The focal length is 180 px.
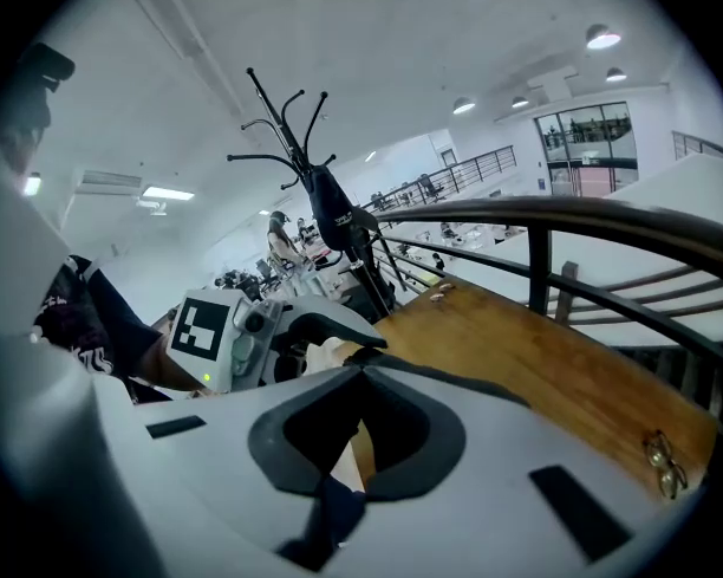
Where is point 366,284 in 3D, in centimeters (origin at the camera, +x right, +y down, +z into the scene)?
(2.2, -1.9, 71.5)

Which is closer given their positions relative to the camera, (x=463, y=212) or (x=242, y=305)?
(x=242, y=305)

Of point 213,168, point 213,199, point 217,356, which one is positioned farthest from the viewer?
point 213,199

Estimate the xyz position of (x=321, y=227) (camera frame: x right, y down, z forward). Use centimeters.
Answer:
(-12.4, -19.2, 52.9)

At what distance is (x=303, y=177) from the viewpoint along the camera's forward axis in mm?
507

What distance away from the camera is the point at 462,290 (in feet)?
2.027

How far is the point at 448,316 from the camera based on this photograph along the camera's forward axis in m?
0.556

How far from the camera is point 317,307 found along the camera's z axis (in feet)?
0.561

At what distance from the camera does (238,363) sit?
0.137 metres

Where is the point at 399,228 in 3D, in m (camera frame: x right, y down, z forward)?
(1.001, -1.563, 4.400)

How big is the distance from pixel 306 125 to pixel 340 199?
3.791 metres

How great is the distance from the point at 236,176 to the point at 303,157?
154.74 inches

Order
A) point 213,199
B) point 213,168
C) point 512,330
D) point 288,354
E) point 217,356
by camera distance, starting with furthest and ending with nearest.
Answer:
point 213,199 → point 213,168 → point 512,330 → point 288,354 → point 217,356

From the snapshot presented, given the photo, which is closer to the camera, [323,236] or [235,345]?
[235,345]

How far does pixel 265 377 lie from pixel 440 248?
922mm

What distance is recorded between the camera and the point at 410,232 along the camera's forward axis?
14.382 ft

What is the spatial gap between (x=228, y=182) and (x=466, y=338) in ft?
15.183

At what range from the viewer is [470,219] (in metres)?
0.529

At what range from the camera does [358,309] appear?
136.5cm

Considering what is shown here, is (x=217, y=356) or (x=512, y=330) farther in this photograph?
(x=512, y=330)

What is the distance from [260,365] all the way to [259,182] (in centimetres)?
448.3

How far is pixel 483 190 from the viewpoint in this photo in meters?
4.300

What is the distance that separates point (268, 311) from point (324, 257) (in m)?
1.941
